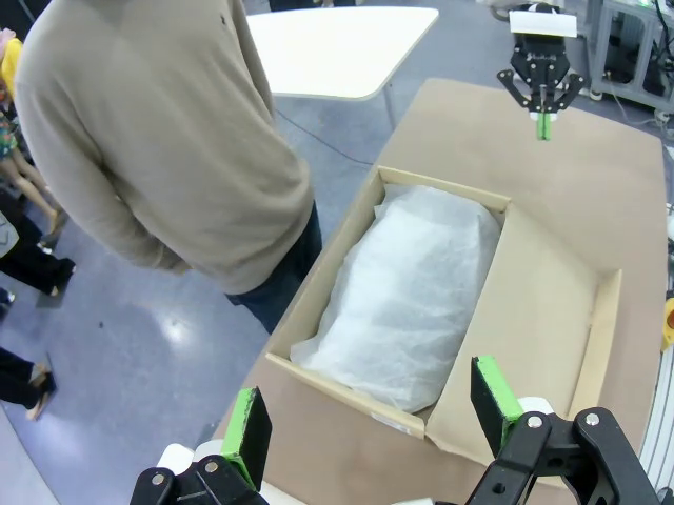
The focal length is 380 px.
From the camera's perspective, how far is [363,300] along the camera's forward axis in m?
0.47

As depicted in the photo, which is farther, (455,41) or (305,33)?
(455,41)

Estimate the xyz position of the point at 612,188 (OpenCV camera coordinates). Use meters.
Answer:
(0.525, -0.133, 0.590)

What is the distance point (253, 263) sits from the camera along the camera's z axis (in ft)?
2.32

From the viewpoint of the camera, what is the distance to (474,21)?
252.0cm

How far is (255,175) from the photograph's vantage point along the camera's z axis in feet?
1.99

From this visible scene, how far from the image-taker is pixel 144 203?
516 millimetres

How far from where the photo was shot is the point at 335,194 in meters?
1.92

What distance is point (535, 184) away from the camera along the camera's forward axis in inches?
24.92

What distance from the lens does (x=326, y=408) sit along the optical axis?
523 mm

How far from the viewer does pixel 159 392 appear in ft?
5.44

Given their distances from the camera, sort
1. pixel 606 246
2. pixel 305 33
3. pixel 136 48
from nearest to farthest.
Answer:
pixel 136 48 < pixel 606 246 < pixel 305 33

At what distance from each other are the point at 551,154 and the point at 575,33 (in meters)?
0.40

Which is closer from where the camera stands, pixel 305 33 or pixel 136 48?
pixel 136 48

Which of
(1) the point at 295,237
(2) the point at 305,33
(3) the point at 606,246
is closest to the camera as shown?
(3) the point at 606,246

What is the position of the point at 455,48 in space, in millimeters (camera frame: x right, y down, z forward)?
(838, -1487, 2344)

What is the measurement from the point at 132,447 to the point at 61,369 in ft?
2.75

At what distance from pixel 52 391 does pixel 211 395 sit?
4.135 ft

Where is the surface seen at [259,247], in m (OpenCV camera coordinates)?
(-0.139, -0.020, 0.678)

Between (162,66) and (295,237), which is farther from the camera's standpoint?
(295,237)

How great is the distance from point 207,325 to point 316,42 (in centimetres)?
136.0

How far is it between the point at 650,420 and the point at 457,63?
7.960 ft

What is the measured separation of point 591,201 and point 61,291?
2.98 m
